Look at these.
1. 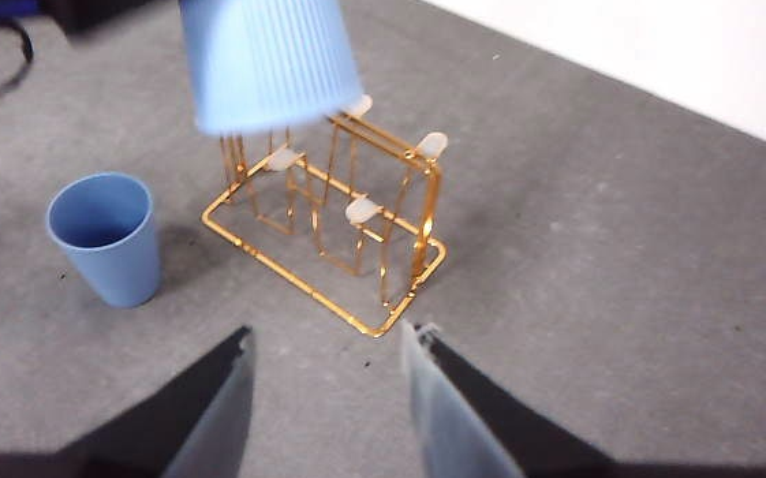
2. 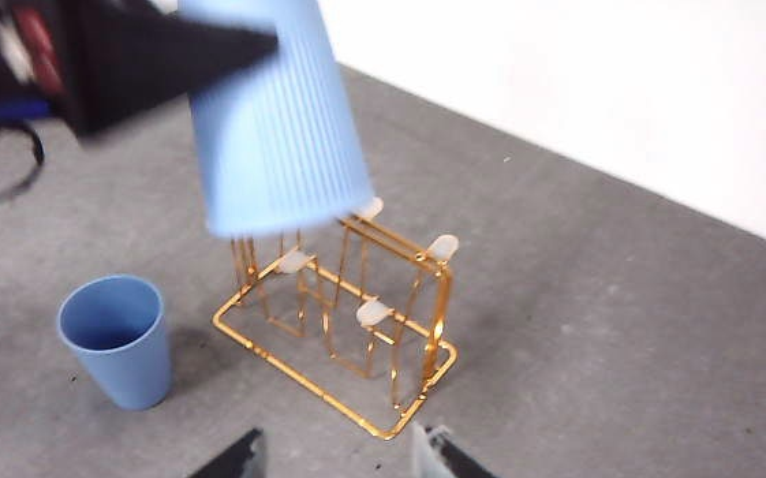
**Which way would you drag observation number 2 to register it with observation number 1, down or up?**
up

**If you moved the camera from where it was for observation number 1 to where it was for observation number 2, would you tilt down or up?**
up

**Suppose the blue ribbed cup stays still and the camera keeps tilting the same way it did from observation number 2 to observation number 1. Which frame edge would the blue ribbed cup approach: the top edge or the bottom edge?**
the top edge

